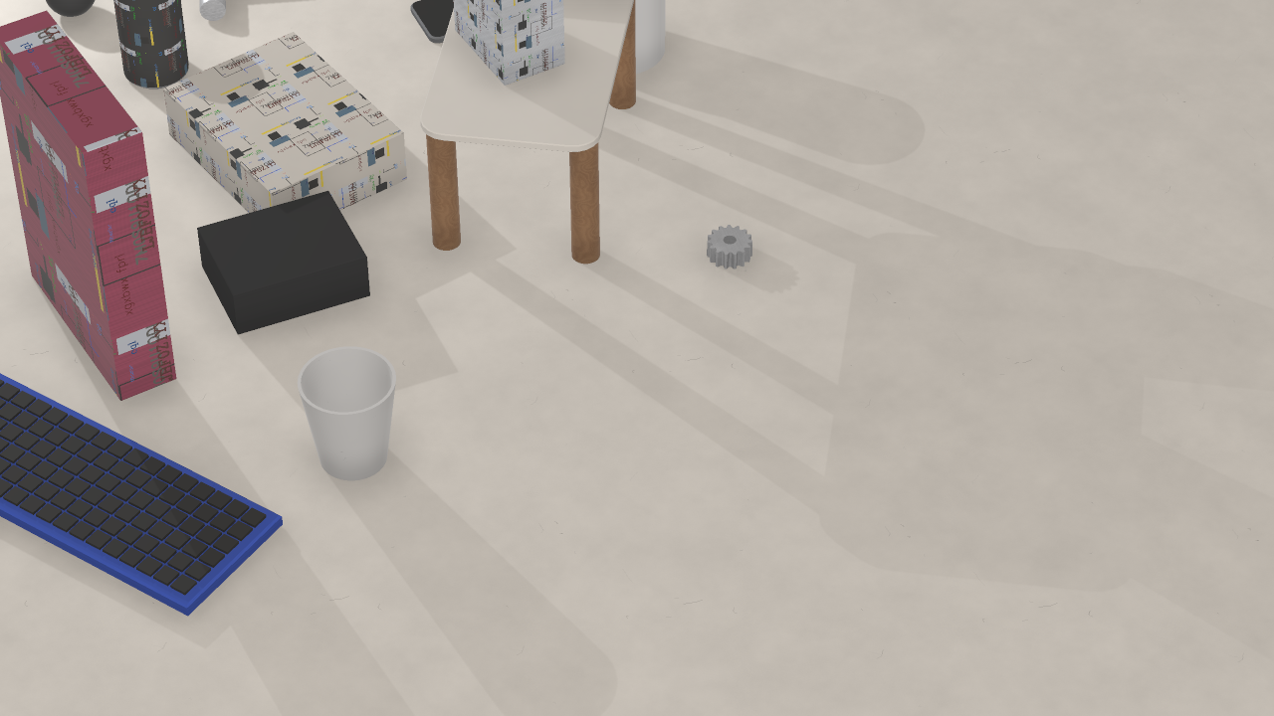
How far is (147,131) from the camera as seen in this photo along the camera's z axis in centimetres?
326.4

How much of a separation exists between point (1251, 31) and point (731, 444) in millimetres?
814

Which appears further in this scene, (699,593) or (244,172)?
(244,172)

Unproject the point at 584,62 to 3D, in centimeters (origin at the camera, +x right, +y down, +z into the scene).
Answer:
(-4.9, -27.9, 308.9)

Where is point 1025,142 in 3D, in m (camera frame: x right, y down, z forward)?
(0.385, -0.214, 3.246)

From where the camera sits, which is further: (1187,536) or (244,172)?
(244,172)

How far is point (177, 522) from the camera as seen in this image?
2.848 meters

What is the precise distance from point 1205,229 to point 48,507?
113.0 centimetres

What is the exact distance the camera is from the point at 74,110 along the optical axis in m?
2.822

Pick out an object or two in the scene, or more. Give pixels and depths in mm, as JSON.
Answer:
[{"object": "box", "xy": [284, 262], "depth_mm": 3045}]

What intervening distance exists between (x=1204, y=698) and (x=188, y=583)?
86.3cm

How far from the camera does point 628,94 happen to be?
10.746 ft

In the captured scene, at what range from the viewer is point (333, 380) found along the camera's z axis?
2.910 metres

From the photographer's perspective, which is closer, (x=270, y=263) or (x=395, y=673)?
(x=395, y=673)

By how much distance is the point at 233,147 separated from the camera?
3.151 m

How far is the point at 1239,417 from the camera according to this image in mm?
2963

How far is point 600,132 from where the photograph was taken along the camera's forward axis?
301.5cm

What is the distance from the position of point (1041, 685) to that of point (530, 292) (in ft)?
2.154
